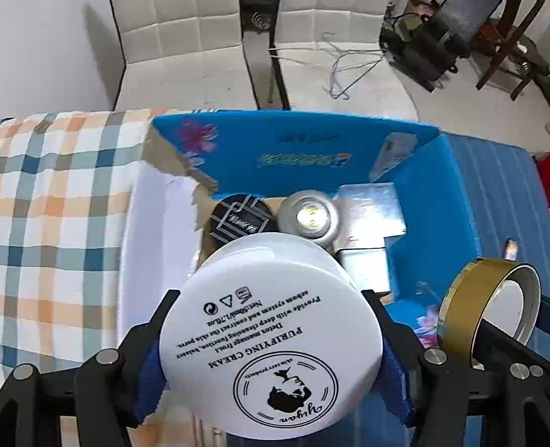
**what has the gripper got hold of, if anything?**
it's got a round white container with black printing on it.

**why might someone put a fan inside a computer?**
it moves air over the hot parts so they don't overheat.

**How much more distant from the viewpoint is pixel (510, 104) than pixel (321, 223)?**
My estimate is 129.6 centimetres.

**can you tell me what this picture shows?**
a gripper is over an open blue box with a few small items in it, on a table with light-coloured chairs behind it.

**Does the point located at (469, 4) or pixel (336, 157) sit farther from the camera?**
That would be the point located at (469, 4).

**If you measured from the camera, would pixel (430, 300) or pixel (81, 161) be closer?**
Pixel (430, 300) is nearer the lens.

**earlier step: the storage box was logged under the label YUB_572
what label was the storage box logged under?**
YUB_572

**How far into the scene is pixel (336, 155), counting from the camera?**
Approximately 35.4 centimetres.

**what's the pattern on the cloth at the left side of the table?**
it's a plaid check in orange, blue-green and white.

